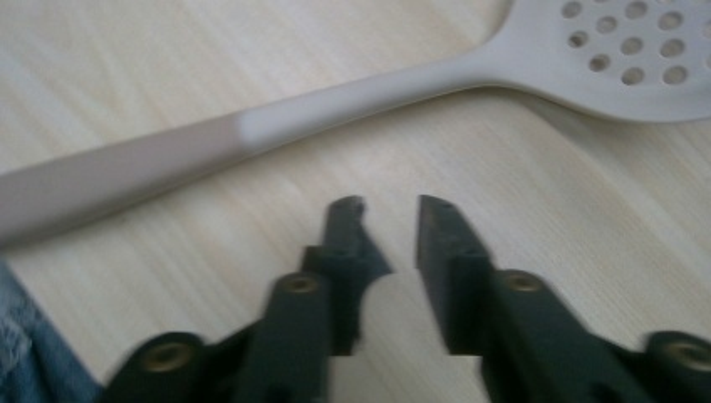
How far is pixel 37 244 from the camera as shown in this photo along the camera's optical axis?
0.419 feet

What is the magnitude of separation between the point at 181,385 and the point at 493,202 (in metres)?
0.126

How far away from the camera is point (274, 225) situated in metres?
0.138

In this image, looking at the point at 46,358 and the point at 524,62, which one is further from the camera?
the point at 524,62

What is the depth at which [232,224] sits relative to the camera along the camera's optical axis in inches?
5.40

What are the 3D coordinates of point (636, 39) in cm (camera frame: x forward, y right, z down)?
(14.4, 11.3, -6.5)

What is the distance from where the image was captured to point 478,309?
0.077 metres

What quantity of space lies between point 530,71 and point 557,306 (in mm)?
116

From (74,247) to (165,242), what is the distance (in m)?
0.031

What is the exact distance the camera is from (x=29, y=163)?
13.5 cm

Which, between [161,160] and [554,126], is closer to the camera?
[161,160]

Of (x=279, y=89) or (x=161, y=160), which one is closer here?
(x=161, y=160)

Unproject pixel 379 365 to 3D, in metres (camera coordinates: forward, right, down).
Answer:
(0.132, 0.009, 0.059)

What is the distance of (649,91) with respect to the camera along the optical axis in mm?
141

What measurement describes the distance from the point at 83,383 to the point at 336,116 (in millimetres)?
127

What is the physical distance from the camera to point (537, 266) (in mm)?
142

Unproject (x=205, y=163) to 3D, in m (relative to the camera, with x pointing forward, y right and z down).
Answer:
(0.122, -0.050, -0.013)

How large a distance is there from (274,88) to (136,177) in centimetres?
6.1

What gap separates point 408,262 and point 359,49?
0.294ft

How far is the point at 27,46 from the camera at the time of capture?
142 millimetres

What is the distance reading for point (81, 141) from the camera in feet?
0.453
